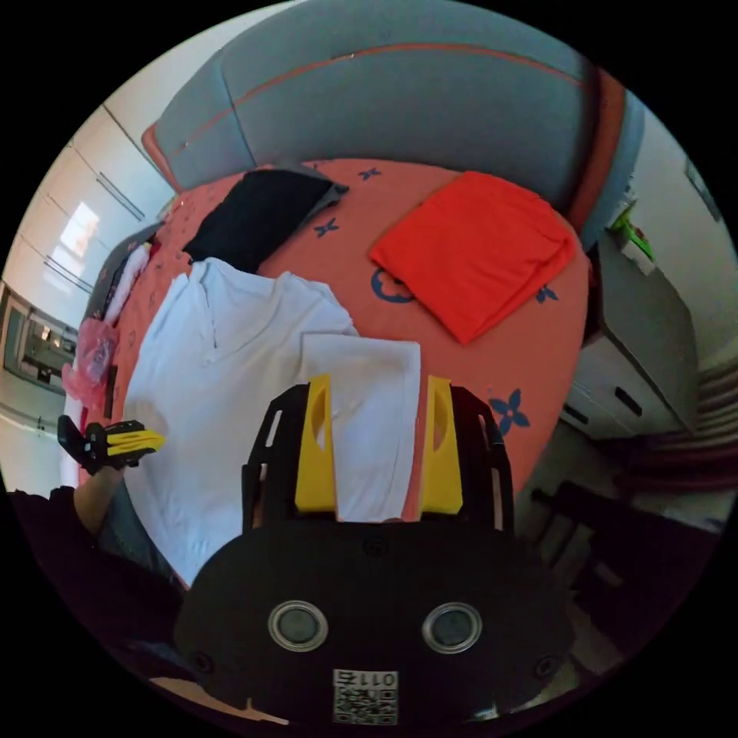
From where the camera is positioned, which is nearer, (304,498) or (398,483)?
(304,498)

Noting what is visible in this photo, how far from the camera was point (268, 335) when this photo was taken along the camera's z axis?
30.5 centimetres

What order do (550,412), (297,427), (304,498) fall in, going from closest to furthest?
(304,498) → (297,427) → (550,412)

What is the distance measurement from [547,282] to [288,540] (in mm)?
392

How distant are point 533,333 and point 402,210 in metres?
0.302

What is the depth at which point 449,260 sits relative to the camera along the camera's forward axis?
254 millimetres

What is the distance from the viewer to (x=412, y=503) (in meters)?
0.214

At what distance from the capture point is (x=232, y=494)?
249mm

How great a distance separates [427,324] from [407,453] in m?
0.160

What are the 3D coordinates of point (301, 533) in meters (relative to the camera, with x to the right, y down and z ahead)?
(-0.018, 0.041, 0.046)

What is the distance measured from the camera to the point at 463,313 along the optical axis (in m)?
0.242

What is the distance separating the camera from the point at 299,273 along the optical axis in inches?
13.30

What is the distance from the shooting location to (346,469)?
22.3 cm

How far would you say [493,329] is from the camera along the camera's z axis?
0.249m

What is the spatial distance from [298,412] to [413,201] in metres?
0.426

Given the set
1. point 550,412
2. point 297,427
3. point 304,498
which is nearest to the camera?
point 304,498

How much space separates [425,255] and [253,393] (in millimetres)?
308

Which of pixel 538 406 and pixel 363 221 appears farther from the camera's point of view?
pixel 363 221

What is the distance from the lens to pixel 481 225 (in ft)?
0.831

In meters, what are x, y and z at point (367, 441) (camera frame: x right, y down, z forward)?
(-0.002, 0.072, 0.231)

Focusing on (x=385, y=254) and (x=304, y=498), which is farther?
(x=385, y=254)

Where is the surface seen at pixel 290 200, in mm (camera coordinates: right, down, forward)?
(-162, -356, 335)

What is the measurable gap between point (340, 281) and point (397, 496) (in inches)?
12.03
